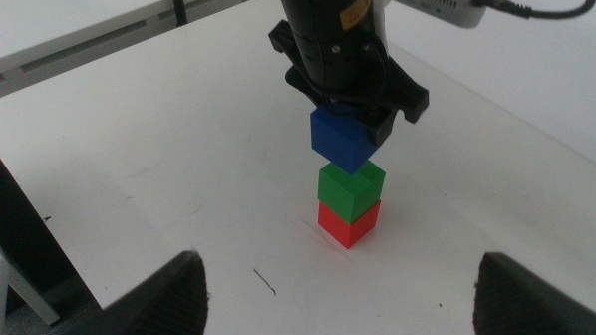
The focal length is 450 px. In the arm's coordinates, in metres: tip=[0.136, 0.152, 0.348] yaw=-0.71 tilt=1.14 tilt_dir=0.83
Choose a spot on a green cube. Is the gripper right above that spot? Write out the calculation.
Green cube: pixel (349, 191)
Spot straight below the gripper: below the image
Error right in the image ≈ 0.038 m
Error up in the image ≈ 0.240 m
Image right, in the arm's axes = (cos(yaw), sin(yaw)) = (cos(-0.71), sin(-0.71)) = (0.758, -0.652)
Image up, in the arm's axes = (-sin(yaw), cos(yaw)) = (0.652, 0.758)
Move = error right × image right + error up × image up = 0.038 × (0.758, -0.652) + 0.240 × (0.652, 0.758) = (0.185, 0.157) m
Goal = tip + move = (0.136, 0.152) + (0.185, 0.157) = (0.321, 0.309) m
Distance to move = √(0.185² + 0.157²) = 0.243 m
Lined up (within 0.02 m)? 0.243 ≥ 0.02, so no
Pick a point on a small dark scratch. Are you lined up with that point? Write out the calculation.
Small dark scratch: pixel (253, 269)
Spot straight below the gripper: below the image
Error right in the image ≈ -0.059 m
Error up in the image ≈ 0.208 m
Image right, in the arm's axes = (cos(yaw), sin(yaw)) = (cos(-0.71), sin(-0.71)) = (0.758, -0.652)
Image up, in the arm's axes = (-sin(yaw), cos(yaw)) = (0.652, 0.758)
Move = error right × image right + error up × image up = -0.059 × (0.758, -0.652) + 0.208 × (0.652, 0.758) = (0.091, 0.196) m
Goal = tip + move = (0.136, 0.152) + (0.091, 0.196) = (0.227, 0.348) m
Distance to move = √(0.091² + 0.196²) = 0.216 m
Lined up (within 0.02 m)? 0.216 ≥ 0.02, so no
